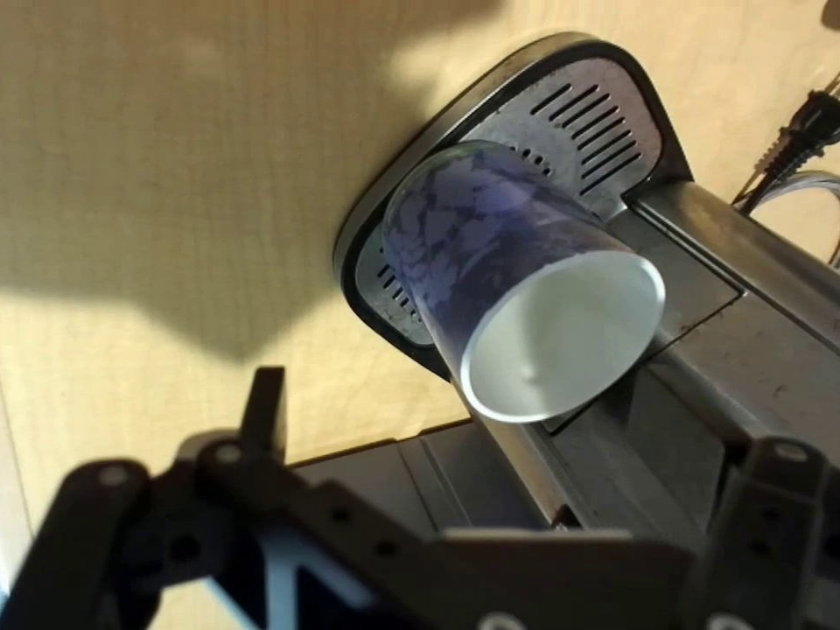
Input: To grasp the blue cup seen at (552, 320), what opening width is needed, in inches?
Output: 3.2 inches
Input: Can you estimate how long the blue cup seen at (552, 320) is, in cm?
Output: 12.0 centimeters
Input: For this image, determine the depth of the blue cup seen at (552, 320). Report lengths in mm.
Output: 251 millimeters
